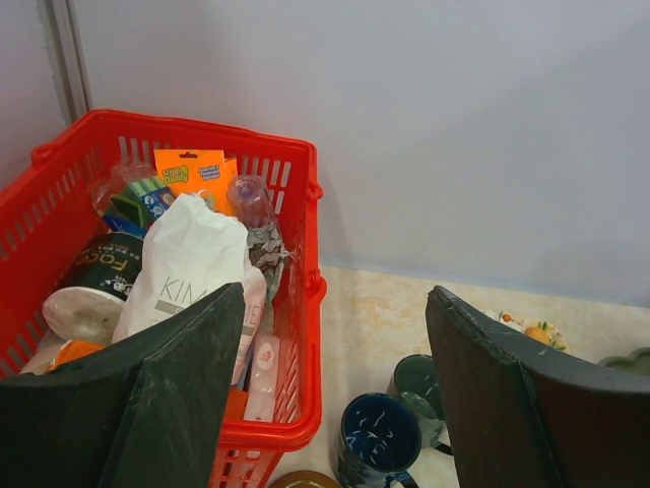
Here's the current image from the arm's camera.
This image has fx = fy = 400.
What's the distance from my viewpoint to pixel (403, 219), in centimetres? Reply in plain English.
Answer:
Its depth is about 70.5 centimetres.
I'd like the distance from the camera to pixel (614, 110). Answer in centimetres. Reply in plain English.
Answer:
Depth: 58.7 centimetres.
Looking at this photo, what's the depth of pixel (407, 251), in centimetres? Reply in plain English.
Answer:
Depth: 75.0 centimetres.
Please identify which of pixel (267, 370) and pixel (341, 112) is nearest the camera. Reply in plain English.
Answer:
pixel (267, 370)
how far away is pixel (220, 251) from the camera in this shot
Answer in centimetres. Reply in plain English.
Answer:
I'd estimate 37.5 centimetres.
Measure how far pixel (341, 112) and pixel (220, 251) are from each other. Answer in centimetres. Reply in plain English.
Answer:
Looks like 31.6 centimetres.
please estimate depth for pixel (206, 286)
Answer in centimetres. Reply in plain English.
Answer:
36.0 centimetres from the camera.
